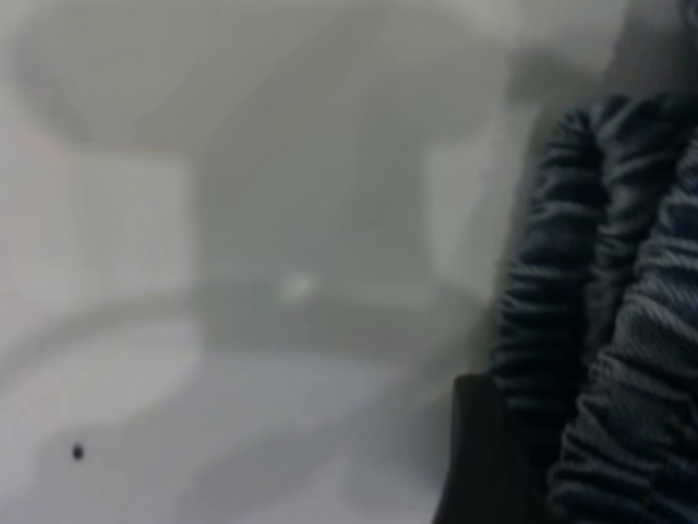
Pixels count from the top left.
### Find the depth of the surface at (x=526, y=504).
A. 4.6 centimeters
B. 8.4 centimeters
B.

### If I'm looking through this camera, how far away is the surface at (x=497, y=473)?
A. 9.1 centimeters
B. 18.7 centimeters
A.

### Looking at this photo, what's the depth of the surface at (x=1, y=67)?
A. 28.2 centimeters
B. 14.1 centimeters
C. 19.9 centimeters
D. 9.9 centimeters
C.

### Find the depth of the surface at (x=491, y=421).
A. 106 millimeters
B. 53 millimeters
A.

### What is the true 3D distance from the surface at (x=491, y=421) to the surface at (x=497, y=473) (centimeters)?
1.5 centimeters

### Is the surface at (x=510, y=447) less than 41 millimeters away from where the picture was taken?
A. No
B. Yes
A.

